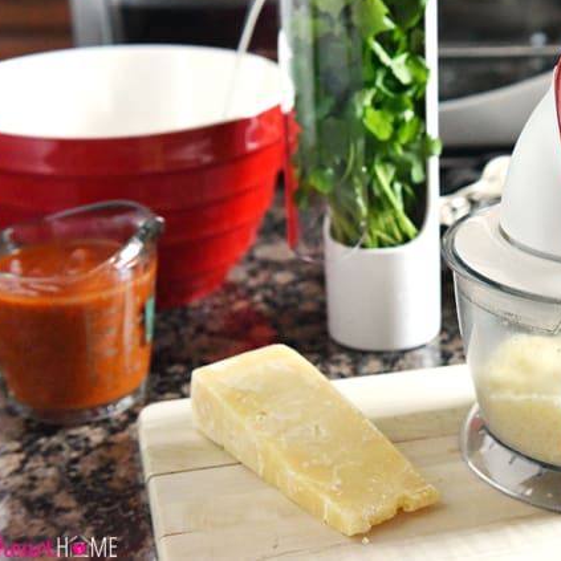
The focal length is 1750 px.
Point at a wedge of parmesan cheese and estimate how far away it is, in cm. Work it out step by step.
Pixel: (305, 438)
Edges: (196, 369), (414, 509)
Apparent size = sqrt((414 - 196)^2 + (509 - 369)^2) = 259 px
Real size ≈ 11.8 cm
Depth = focal length * real size / apparent size = 1750 * 11.8 / 259 = 79.7 cm
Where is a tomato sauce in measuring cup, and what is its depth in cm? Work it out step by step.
Pixel: (70, 312)
Edges: (60, 421), (81, 214)
Apparent size = sqrt((81 - 60)^2 + (421 - 214)^2) = 208 px
Real size ≈ 10.4 cm
Depth = focal length * real size / apparent size = 1750 * 10.4 / 208 = 87.5 cm
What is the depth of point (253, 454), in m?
0.796
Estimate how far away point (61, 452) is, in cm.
86.1
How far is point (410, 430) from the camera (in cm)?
83.8
